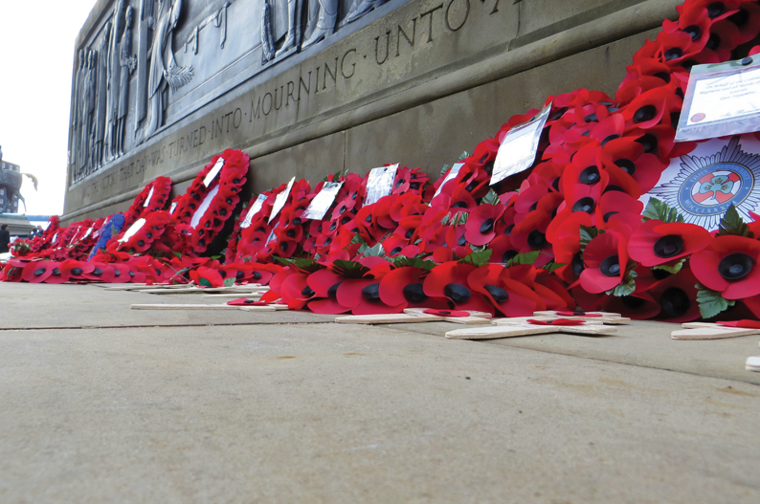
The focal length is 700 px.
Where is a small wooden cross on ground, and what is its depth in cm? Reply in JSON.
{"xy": [532, 328], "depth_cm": 59.5}
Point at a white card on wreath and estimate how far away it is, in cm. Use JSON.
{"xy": [520, 147], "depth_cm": 97.8}
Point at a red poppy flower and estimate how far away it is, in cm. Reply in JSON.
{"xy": [666, 242], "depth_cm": 68.0}
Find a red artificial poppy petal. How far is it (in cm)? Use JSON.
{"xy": [556, 321], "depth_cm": 62.2}
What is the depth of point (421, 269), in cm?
75.7
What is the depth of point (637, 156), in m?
0.831
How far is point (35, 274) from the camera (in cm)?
143.0
